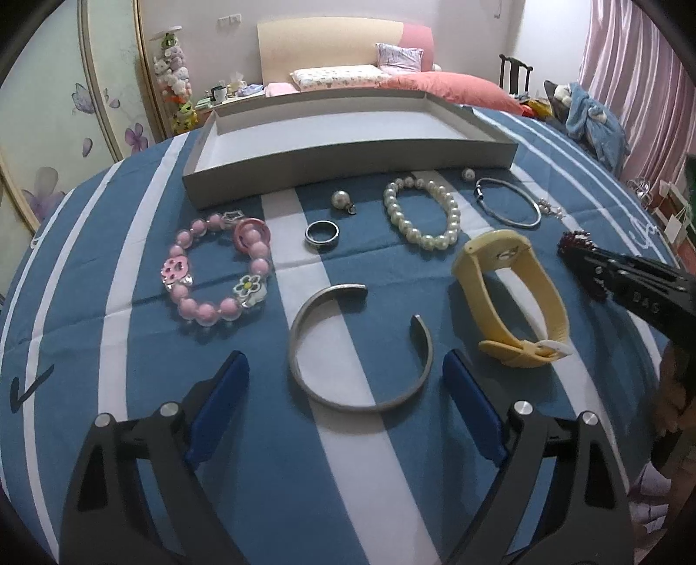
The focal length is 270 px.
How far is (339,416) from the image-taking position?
0.11 metres

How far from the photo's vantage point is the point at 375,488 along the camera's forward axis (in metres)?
0.09

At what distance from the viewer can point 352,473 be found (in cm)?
9.1

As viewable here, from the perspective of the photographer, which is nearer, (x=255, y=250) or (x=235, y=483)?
(x=235, y=483)

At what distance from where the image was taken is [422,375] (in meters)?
0.11

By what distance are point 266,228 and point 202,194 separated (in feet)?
0.23

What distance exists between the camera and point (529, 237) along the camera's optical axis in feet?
0.58

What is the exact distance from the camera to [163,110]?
133.4 cm

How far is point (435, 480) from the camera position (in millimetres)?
87

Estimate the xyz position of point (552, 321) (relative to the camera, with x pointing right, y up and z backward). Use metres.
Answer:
(0.116, -0.022, -0.117)

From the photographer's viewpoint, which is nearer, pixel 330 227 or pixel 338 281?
pixel 338 281

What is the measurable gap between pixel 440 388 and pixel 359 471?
53 mm

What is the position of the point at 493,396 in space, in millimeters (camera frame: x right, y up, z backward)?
(49, -38, -75)

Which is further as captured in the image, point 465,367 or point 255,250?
point 255,250

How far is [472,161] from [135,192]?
367 millimetres

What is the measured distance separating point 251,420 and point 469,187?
0.24 m

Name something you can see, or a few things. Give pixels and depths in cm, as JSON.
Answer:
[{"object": "yellow watch strap", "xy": [513, 300], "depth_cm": 14.2}]

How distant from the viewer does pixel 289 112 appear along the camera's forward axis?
306 millimetres
